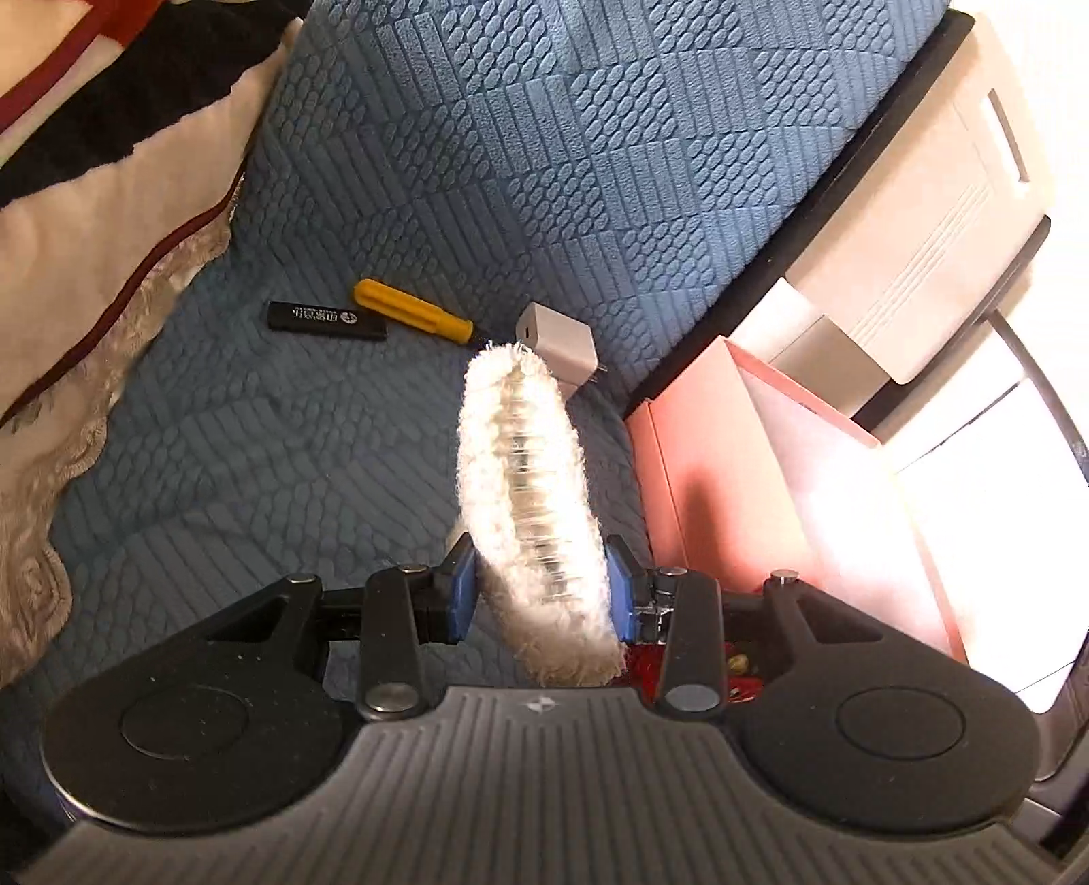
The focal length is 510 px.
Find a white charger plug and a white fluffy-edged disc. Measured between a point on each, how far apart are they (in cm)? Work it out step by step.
White charger plug: at (555, 338), depth ≈ 36.1 cm
White fluffy-edged disc: at (525, 491), depth ≈ 13.5 cm
Gap across the image ≈ 8.2 cm
Depth gap = 36.1 − 13.5 = 22.6 cm
Distance = √(gap across the image² + depth gap²) = √(8.2² + 22.6²) = 24.0 cm
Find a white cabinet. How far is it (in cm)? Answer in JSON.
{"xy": [919, 225], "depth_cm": 34.2}
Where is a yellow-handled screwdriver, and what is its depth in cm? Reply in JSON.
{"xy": [412, 310], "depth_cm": 34.8}
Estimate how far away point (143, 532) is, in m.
0.173
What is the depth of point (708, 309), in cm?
38.7
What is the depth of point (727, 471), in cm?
32.9
